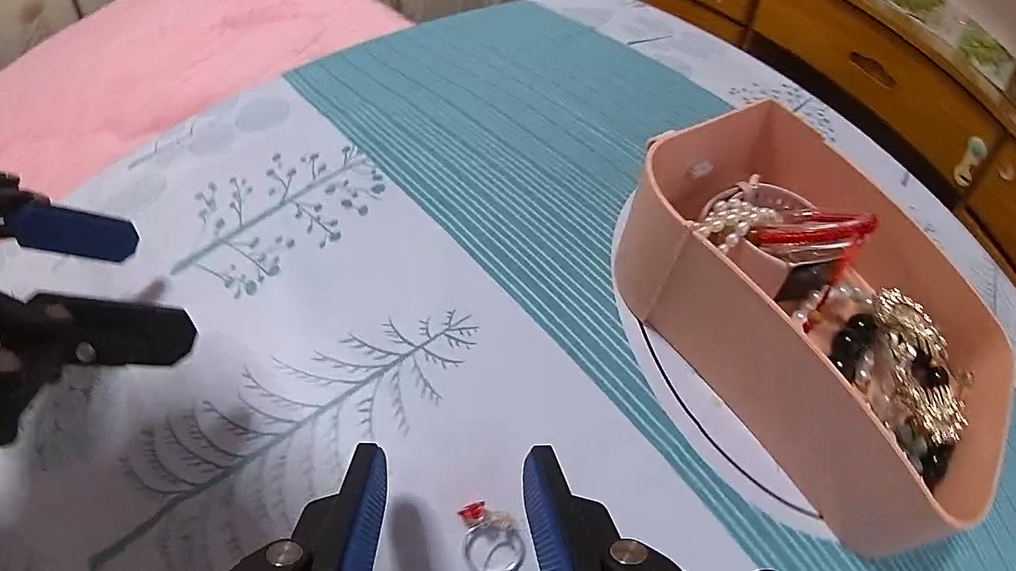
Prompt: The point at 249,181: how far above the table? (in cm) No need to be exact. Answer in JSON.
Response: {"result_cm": 0}

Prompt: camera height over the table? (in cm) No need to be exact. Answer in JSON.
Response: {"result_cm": 14}

